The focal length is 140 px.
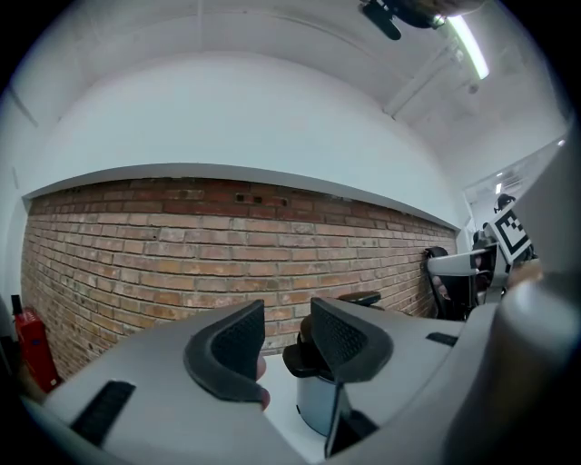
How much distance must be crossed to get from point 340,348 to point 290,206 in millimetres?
577

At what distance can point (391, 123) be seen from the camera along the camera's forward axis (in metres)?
1.095

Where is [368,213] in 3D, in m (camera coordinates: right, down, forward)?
(0.478, -0.106, 0.753)

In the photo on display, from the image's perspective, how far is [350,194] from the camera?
64.3cm

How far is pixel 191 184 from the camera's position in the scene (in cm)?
50.7

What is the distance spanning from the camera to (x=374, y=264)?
67.9 cm

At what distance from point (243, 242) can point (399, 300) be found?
3.250ft

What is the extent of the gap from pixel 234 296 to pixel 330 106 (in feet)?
4.012

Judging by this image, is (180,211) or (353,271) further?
(353,271)

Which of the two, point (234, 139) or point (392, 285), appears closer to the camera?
point (234, 139)

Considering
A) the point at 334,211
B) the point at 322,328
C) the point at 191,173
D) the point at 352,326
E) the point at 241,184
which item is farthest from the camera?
the point at 334,211

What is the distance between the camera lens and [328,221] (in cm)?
65.4

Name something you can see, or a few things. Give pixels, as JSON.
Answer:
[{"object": "cooker", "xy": [312, 399]}]

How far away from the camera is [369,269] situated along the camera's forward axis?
0.660 metres

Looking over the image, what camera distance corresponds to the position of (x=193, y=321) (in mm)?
64

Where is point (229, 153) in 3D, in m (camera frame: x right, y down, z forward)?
(-0.210, -0.277, 0.432)

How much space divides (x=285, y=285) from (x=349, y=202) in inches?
21.96

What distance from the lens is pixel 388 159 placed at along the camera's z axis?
2.472 ft
